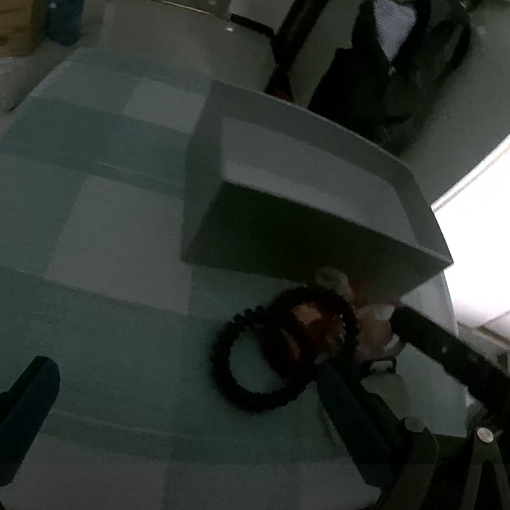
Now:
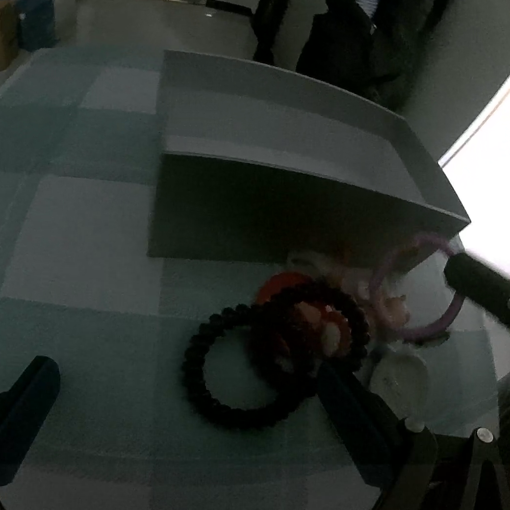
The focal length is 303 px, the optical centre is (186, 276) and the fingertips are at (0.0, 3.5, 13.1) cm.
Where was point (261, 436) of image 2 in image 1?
[268, 423]
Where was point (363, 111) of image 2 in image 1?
[375, 158]
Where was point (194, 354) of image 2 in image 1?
[220, 347]
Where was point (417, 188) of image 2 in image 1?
[411, 230]
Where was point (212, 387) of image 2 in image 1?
[236, 375]
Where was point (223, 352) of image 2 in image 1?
[242, 347]
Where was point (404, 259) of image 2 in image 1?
[394, 288]
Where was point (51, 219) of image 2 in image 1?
[94, 216]
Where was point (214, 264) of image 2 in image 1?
[236, 274]
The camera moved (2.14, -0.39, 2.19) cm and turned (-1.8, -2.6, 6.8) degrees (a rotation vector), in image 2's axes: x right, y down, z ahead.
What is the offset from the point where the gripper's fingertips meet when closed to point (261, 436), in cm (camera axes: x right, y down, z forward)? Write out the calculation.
In image 1: (268, 423)
Lens distortion: significant, but it mostly cancels in the depth
Corrected for the turn = (268, 423) rotated by (1.8, 2.6, -6.8) degrees = (298, 402)
Parallax in x = 298 − 261 = 37 px
Pixels from centre = 298 − 186 = 112 px
Depth = (focal length × move right − pixels from centre × move ahead) ÷ parallax = (303 × 2.14 − 112 × 2.19) ÷ 37 = (648.42 − 245.28) ÷ 37 = 403.14 ÷ 37 = 10.9 cm
Right of the camera ≈ 3.1 cm
Down from the camera ≈ 6.5 cm
From the fingertips = (right, down, depth) − fingertips = (3.1, 6.5, 10.9) − (0.0, 3.5, 13.1) = (3.1, 3.0, -2.2) cm
Would closing now pinch that exact spot? no
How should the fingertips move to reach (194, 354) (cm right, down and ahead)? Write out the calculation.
In image 1: (220, 347)
Lens distortion: small
Corrected for the turn = (220, 347) rotated by (1.8, 2.6, -6.8) degrees = (241, 332)
Parallax in x = 241 − 194 = 47 px
Pixels from centre = 241 − 186 = 55 px
Depth = (focal length × move right − pixels from centre × move ahead) ÷ parallax = (303 × 2.14 − 55 × 2.19) ÷ 47 = (648.42 − 120.45) ÷ 47 = 527.97 ÷ 47 = 11.2 cm
Right of the camera = (x − centre x) × depth ÷ focal length = (194 − 186) × 11.2 ÷ 303 = 0.3 cm
Down from the camera = (y − centre y) × depth ÷ focal length = (354 − 276) × 11.2 ÷ 303 = 2.9 cm
From the fingertips = (right, down, depth) − fingertips = (0.3, 2.9, 11.2) − (0.0, 3.5, 13.1) = (0.3, -0.6, -1.9) cm
Would closing now pinch that exact spot? maybe
